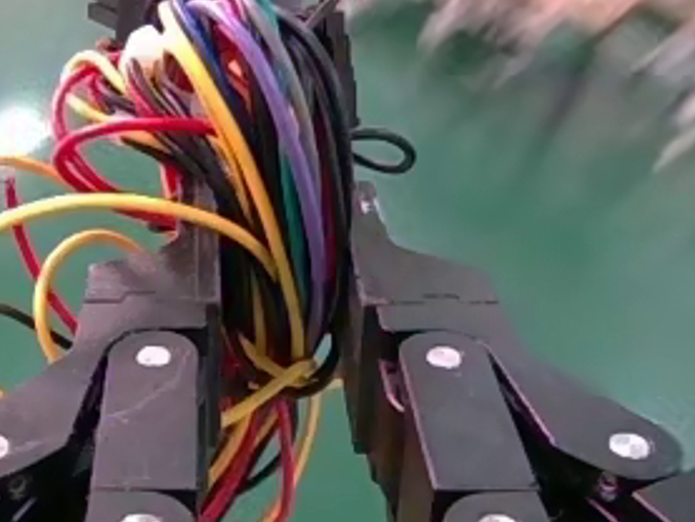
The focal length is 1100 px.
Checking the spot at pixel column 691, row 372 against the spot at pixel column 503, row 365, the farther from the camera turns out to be the spot at pixel column 691, row 372.
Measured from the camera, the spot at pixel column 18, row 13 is 2.94 meters away.
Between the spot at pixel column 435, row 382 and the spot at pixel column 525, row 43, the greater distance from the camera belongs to the spot at pixel column 525, row 43.
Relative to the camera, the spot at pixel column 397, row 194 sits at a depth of 3.02 meters.
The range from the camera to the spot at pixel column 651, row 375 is 2.82 meters.
